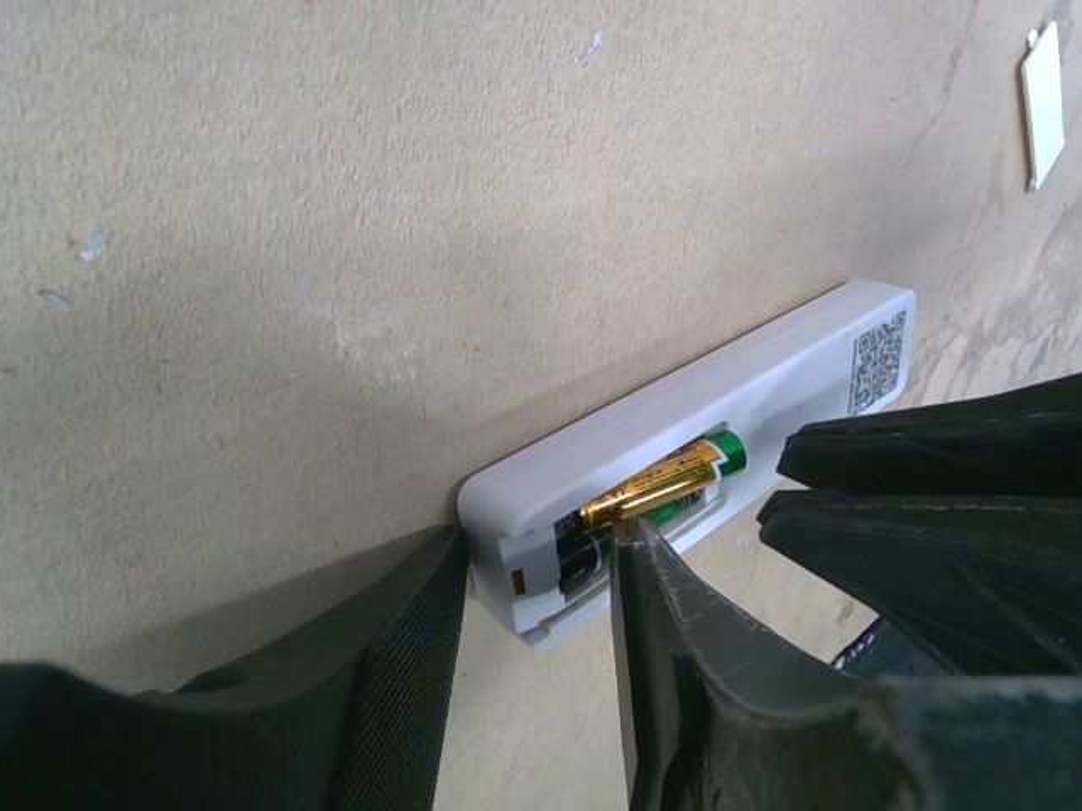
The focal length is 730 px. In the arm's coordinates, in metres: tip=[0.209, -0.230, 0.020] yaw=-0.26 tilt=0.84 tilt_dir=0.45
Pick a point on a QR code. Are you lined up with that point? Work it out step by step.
QR code: at (881, 342)
Going straight down, the gripper lands at: (546, 531)
Error right in the image: about 0.114 m
Error up in the image: about 0.024 m
Image right, in the arm's axes = (cos(yaw), sin(yaw)) = (cos(-0.26), sin(-0.26)) = (0.966, -0.257)
Image up, in the arm's axes = (-sin(yaw), cos(yaw)) = (0.257, 0.966)
Move = error right * image right + error up * image up = 0.114 * (0.966, -0.257) + 0.024 * (0.257, 0.966) = (0.116, -0.006) m
Target = tip + move = (0.209, -0.230) + (0.116, -0.006) = (0.325, -0.236) m
Length of the move = sqrt(0.116^2 + (-0.006)^2) = 0.116 m
Lined up (within 0.02 m)? 0.116 >= 0.02, so no
